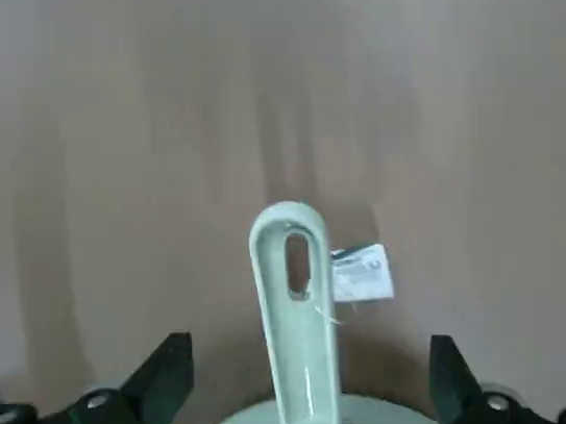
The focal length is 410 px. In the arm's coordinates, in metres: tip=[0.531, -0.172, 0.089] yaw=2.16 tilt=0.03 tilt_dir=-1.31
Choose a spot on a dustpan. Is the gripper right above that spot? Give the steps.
Dustpan: pixel (311, 418)
Going straight down, the gripper lands at: (320, 312)
Error right in the picture ≈ -0.007 m
Error up in the picture ≈ -0.060 m
Picture right, in the arm's axes = (cos(yaw), sin(yaw)) = (cos(2.16), sin(2.16)) = (-0.556, 0.831)
Picture up, in the arm's axes = (-sin(yaw), cos(yaw)) = (-0.831, -0.556)
Move = error right · picture right + error up · picture up = -0.007 · (-0.556, 0.831) + (-0.060) · (-0.831, -0.556) = (0.054, 0.028) m
New position = tip + move = (0.531, -0.172) + (0.054, 0.028) = (0.585, -0.144) m
Distance to move = √(0.054² + 0.028²) = 0.061 m
Lined up (within 0.02 m)? 0.061 ≥ 0.02, so no
